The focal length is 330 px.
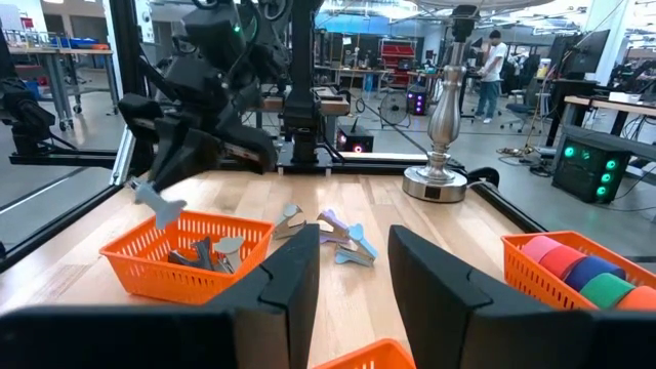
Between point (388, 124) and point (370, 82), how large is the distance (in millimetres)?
706

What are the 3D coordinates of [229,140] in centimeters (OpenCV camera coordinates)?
(-11.3, -5.0, 38.4)

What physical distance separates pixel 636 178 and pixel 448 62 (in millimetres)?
4072

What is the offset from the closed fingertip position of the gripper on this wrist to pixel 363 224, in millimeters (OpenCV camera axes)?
(48, 47, 434)

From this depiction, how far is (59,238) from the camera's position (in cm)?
45.5

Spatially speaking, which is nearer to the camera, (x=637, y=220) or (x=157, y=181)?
(x=157, y=181)

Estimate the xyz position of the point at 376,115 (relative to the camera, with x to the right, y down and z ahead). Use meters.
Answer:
(0.634, -0.893, 4.296)

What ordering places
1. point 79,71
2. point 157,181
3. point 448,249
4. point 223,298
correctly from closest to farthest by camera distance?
point 223,298, point 157,181, point 448,249, point 79,71

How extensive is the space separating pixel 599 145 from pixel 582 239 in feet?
10.716

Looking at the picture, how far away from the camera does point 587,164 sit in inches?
118.07

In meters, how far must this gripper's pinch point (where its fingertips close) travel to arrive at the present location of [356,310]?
0.274

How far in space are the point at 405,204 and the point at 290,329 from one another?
1.917 feet

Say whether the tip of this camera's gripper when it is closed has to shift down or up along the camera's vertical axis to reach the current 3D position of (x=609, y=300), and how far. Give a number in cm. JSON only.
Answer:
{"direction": "down", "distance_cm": 9.0}

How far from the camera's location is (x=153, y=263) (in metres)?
0.325

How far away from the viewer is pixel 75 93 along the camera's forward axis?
3909 millimetres

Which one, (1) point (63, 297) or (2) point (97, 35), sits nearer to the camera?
(1) point (63, 297)

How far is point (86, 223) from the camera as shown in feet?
1.623

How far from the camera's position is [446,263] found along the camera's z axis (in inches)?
3.01

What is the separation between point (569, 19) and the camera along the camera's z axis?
159.05 inches

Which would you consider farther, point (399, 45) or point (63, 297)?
point (399, 45)

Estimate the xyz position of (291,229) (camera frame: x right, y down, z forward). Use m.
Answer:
(-0.053, 0.066, 0.500)

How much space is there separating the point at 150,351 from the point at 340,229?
1.492ft

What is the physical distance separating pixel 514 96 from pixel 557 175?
5.448ft

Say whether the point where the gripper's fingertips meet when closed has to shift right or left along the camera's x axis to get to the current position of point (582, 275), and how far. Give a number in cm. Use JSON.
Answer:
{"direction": "right", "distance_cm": 25.4}

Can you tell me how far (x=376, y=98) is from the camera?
450.3 centimetres

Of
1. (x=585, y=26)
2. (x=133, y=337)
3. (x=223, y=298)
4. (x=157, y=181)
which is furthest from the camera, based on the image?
(x=585, y=26)

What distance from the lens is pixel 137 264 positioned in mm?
332
